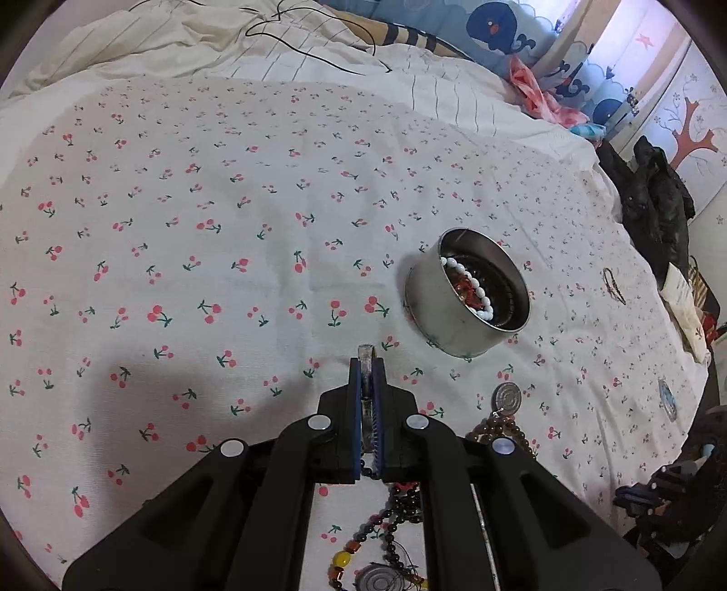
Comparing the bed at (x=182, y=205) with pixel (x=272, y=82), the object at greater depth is pixel (x=272, y=82).
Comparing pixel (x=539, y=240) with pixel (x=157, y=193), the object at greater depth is pixel (x=539, y=240).
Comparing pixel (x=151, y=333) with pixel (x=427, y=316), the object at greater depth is pixel (x=427, y=316).
